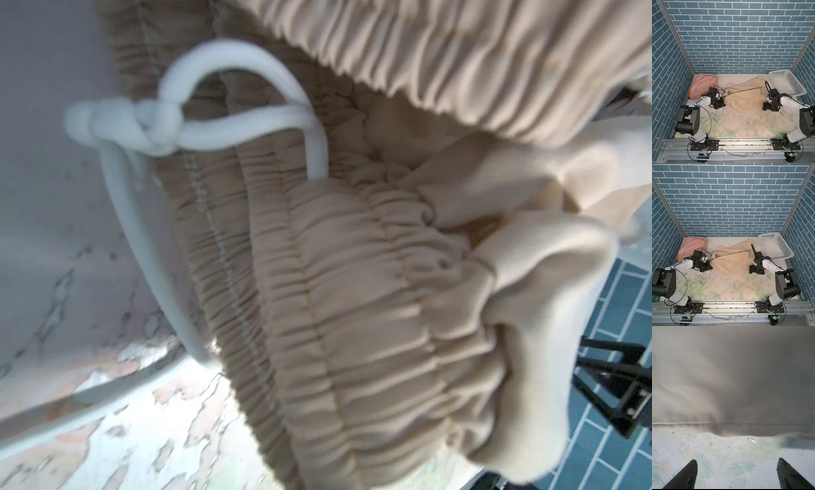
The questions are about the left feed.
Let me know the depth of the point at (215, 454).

12.1 cm

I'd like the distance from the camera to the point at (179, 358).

10.1 cm

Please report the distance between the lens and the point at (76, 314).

8.1 cm

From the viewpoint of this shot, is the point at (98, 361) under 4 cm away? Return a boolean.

false

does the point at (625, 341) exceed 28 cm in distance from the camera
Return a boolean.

true

